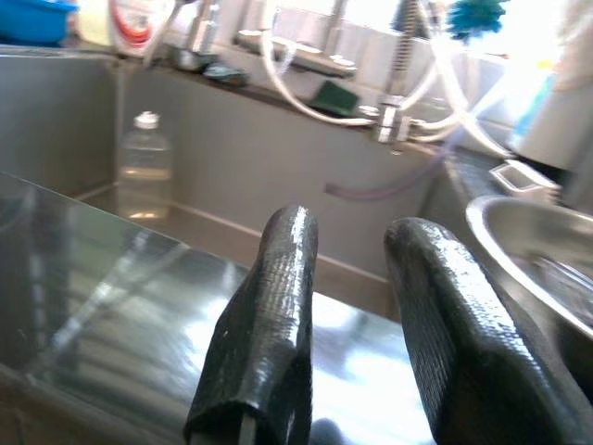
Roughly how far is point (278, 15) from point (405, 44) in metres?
0.242

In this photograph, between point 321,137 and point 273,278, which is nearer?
point 273,278

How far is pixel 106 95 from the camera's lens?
580 mm

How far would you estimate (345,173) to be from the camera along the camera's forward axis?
21.52 inches

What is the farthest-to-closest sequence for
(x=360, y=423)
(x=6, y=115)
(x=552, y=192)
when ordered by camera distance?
1. (x=6, y=115)
2. (x=552, y=192)
3. (x=360, y=423)

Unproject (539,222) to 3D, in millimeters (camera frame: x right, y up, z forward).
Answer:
(139, -4, 215)

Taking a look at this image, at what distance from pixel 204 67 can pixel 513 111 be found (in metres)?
0.440

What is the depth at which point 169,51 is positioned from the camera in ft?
1.898

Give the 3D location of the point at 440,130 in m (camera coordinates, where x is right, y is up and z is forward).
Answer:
(0.155, 0.092, 0.406)

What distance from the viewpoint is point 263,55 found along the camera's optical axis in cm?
52.1

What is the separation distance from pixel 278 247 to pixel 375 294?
50.4 centimetres

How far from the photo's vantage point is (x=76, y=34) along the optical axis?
572 mm

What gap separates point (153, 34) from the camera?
56.4 centimetres

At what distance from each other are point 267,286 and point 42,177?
22.53 inches

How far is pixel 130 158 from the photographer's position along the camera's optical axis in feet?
1.813

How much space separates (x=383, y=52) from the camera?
529 mm

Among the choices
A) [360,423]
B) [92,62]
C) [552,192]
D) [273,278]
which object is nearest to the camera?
[273,278]

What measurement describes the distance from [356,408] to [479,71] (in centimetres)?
51.7

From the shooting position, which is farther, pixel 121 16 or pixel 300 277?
pixel 121 16

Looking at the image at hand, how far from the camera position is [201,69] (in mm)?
568

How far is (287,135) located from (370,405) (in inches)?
19.09

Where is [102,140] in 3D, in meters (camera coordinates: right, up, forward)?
(-0.314, 0.120, 0.601)

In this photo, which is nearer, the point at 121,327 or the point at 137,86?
the point at 121,327
